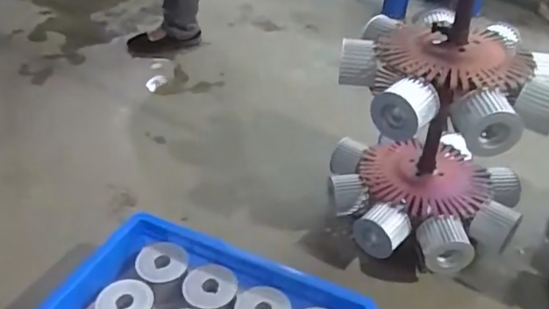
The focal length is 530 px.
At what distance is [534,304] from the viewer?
91.0cm

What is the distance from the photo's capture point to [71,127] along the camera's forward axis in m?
1.296

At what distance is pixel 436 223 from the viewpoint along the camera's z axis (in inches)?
34.31

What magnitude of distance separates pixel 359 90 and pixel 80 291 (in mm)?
809

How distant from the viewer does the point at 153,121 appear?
1.262m

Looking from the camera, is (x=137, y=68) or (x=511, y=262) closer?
(x=511, y=262)

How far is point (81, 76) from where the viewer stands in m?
1.520

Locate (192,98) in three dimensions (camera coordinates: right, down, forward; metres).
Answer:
(-0.220, -0.150, 1.428)

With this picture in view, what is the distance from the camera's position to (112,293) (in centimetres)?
74.6

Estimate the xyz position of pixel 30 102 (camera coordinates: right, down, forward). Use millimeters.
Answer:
(-620, -132, 1349)

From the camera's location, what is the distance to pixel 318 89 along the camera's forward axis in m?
1.373

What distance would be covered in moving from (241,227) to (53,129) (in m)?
0.575

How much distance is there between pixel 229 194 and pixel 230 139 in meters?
0.277

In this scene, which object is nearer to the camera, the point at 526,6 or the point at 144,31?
the point at 144,31

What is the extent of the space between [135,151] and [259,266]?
571mm

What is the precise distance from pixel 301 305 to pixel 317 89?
0.738 m

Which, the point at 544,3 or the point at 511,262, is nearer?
the point at 511,262

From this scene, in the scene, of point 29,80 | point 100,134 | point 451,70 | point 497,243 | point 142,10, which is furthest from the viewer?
point 142,10

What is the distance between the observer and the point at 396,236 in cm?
88.0

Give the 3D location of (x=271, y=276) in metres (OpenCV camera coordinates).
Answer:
(-0.004, 0.176, 0.772)

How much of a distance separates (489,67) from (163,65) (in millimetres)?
962

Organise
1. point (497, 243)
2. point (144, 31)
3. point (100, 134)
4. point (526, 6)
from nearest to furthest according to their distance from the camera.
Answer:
point (497, 243) < point (100, 134) < point (144, 31) < point (526, 6)

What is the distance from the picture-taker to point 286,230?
40.56 inches
